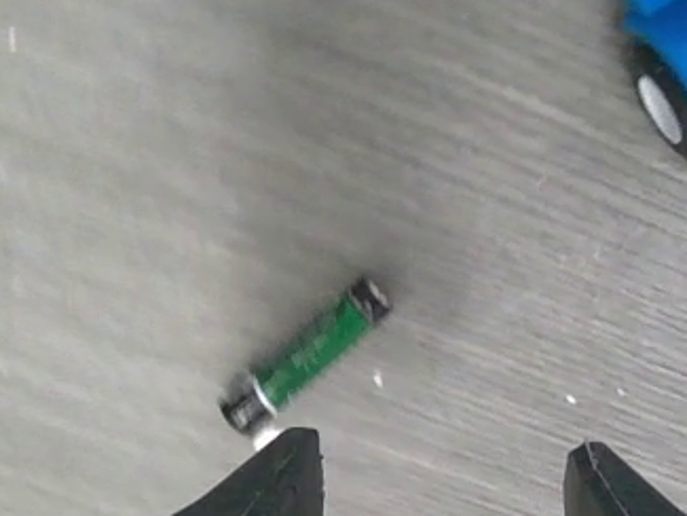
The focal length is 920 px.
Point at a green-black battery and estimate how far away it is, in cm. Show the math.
Location: (265, 388)
Endpoints: (229, 421), (377, 288)
Size in pixels = √((377 − 229)² + (421 − 288)²) = 199 px
True size ≈ 4.4 cm
Depth = focal length × true size ÷ size in pixels = 920 × 4.4 ÷ 199 = 20.3 cm
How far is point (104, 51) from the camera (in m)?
0.18
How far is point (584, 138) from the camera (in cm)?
19.2
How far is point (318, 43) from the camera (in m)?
0.18
